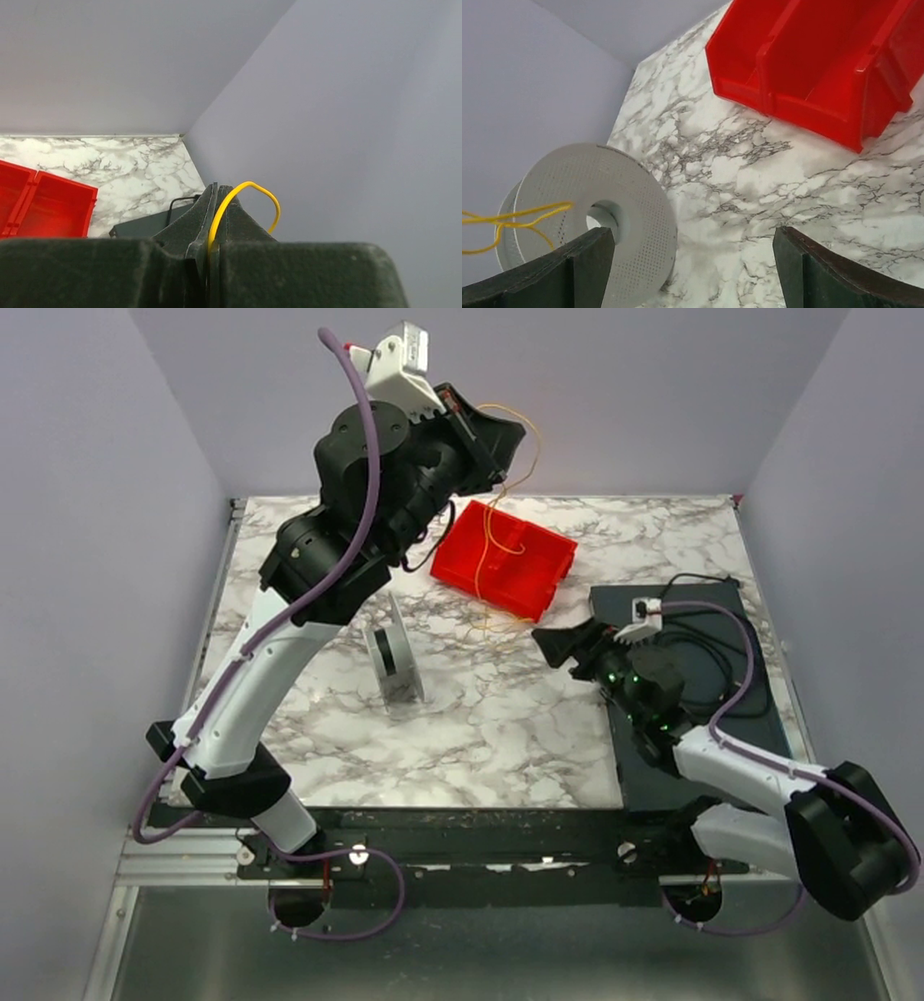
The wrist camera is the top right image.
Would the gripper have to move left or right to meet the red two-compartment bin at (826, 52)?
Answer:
right
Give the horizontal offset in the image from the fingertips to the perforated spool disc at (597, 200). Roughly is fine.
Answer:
12cm left
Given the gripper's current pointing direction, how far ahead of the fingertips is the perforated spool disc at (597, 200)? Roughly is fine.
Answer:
15cm
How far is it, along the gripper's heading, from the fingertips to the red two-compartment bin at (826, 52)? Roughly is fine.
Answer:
25cm
